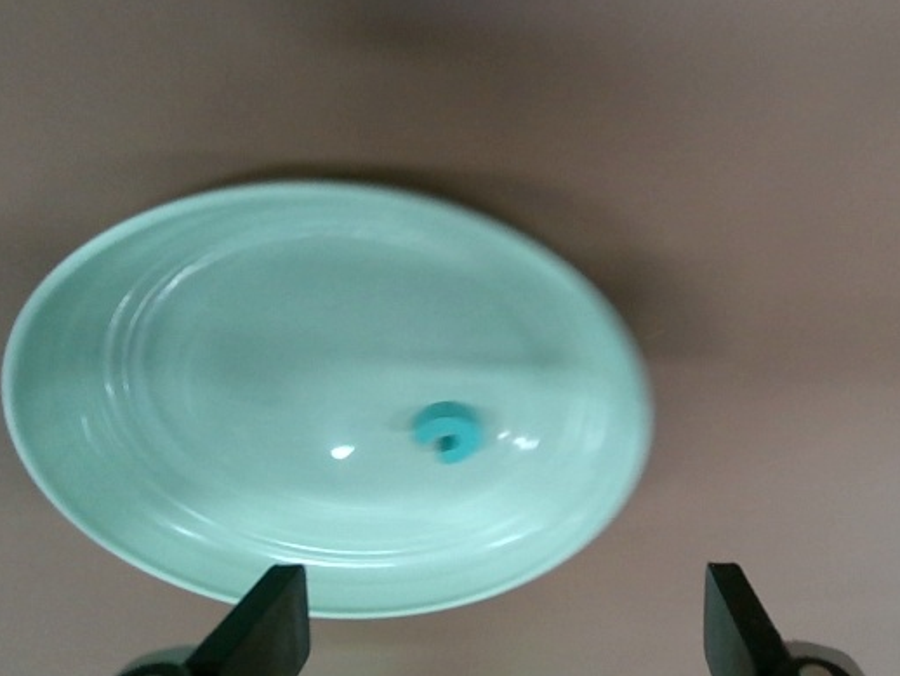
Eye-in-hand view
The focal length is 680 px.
true width of the green plate (centimeters) ... 19
camera range to the green plate (centimeters) ... 23
